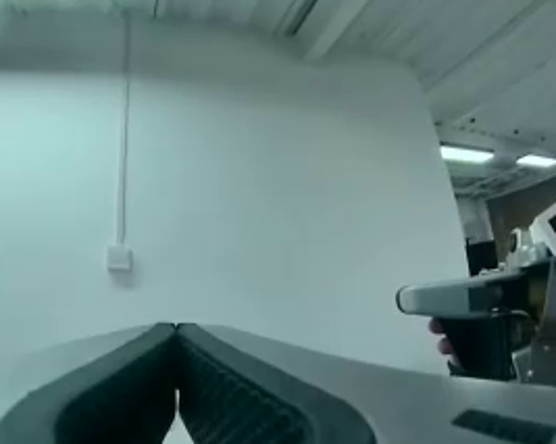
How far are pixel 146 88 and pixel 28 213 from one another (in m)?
0.801

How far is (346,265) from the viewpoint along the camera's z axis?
1.575 m

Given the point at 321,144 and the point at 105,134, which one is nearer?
the point at 105,134

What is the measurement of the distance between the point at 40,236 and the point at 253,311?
3.014 feet

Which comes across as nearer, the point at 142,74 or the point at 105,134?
the point at 105,134

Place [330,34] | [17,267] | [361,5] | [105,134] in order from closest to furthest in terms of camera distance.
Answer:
[17,267] < [105,134] < [361,5] < [330,34]

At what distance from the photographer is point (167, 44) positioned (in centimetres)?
140.5

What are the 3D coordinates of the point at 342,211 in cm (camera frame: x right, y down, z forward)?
(32.3, -4.9, 163.1)

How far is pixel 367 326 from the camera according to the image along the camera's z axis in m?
1.567

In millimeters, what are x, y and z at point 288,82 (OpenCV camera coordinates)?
(86, -769, 1681)

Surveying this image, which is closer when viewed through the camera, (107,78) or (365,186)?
(107,78)

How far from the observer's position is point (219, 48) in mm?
1537

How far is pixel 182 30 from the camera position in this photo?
57.63 inches

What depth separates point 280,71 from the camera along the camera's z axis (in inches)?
65.89

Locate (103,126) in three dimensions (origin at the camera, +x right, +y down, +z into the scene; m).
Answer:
(-0.753, -0.416, 1.181)

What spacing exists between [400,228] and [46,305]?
1748mm

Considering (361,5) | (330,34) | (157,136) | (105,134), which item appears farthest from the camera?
(330,34)

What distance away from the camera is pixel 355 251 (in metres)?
1.615

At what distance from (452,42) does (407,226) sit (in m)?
1.422

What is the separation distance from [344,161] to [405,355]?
41.24 inches

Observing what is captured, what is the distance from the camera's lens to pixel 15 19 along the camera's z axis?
104.6 cm

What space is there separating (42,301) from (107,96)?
0.948m

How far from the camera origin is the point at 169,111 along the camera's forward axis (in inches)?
52.55
